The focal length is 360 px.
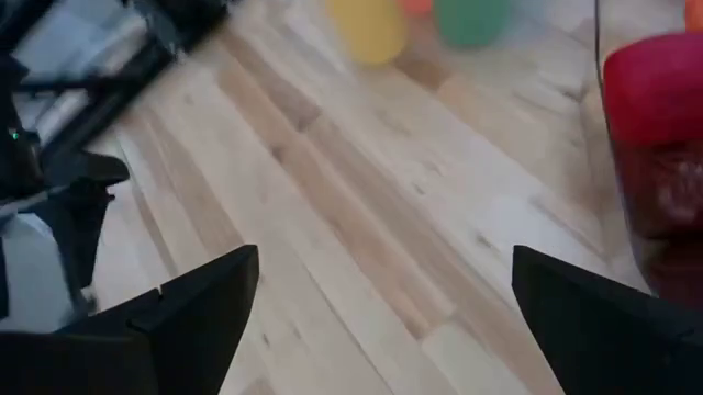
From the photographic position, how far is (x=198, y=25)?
55.9 cm

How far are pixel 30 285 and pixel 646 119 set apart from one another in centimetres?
46.4

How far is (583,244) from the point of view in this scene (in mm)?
287

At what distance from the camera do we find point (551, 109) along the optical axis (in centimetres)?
33.2

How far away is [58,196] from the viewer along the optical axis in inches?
10.66

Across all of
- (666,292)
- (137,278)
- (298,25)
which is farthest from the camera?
(298,25)

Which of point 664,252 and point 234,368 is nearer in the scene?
point 664,252

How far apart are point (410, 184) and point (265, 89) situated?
25.6 cm

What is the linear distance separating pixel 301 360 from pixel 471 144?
10.58 inches

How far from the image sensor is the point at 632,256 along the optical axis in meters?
0.272

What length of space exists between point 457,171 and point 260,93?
292mm

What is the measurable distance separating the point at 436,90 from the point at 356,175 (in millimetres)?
126

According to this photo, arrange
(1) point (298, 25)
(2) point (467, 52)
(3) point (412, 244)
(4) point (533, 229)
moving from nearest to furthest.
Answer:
1. (4) point (533, 229)
2. (3) point (412, 244)
3. (2) point (467, 52)
4. (1) point (298, 25)

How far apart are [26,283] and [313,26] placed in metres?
0.426

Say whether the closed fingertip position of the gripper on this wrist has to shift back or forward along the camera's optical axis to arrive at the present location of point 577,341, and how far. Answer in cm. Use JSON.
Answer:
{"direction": "back", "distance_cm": 3.0}

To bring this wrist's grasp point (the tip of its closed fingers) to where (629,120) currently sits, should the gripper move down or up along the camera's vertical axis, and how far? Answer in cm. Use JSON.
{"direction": "up", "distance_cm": 6.6}

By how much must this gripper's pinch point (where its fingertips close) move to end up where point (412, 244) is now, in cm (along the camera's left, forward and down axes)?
(-4.7, 23.1, 2.5)

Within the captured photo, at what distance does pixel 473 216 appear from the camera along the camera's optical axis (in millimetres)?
327

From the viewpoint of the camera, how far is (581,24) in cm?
34.8

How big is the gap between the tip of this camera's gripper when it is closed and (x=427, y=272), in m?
0.230

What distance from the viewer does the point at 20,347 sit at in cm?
3.9

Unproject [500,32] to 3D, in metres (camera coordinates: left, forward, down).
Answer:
(-0.154, 0.367, -0.173)

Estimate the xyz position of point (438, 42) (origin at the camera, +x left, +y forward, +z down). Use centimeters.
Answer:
(-9.9, 40.4, -17.9)

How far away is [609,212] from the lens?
287mm

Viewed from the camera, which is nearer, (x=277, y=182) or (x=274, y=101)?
(x=277, y=182)

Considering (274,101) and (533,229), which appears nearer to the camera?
(533,229)

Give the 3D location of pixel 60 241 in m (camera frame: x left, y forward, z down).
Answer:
(0.234, 0.283, 0.035)
